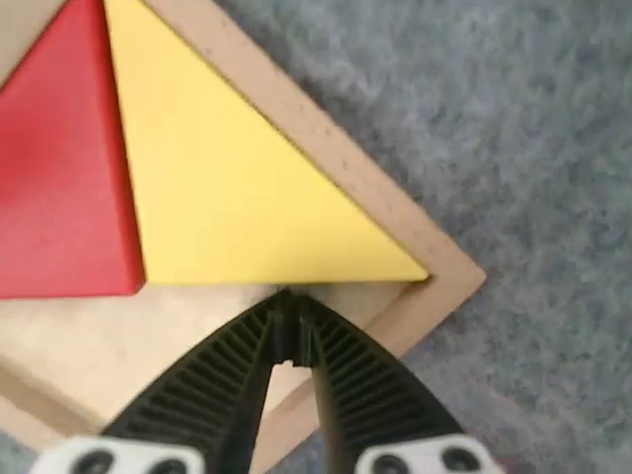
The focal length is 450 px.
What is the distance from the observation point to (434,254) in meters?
0.11

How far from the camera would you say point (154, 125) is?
99 mm

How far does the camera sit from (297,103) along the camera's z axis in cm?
9.9

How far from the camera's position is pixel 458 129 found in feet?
0.36

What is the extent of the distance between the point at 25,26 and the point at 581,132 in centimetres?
12.9

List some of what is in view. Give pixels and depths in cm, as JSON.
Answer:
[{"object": "red triangle", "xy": [60, 189], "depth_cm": 10.2}, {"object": "yellow triangle", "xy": [236, 207], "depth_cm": 10.5}, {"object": "bare tray floor", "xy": [148, 340], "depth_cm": 12.5}]

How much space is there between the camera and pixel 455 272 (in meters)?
0.12

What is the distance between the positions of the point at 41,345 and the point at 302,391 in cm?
7.3

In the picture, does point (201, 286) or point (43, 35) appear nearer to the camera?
point (43, 35)

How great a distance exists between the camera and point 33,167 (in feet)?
0.33

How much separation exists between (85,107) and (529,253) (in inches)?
4.56

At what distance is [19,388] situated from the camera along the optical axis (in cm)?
12.5

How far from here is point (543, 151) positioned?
0.11 metres

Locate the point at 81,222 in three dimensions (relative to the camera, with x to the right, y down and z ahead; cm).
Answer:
(-5.3, -0.2, 10.4)

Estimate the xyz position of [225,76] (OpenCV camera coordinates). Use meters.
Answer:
(-0.018, -0.033, 0.096)

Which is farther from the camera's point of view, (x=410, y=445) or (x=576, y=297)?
(x=576, y=297)

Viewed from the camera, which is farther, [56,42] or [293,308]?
[293,308]

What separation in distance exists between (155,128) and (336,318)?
0.201 ft
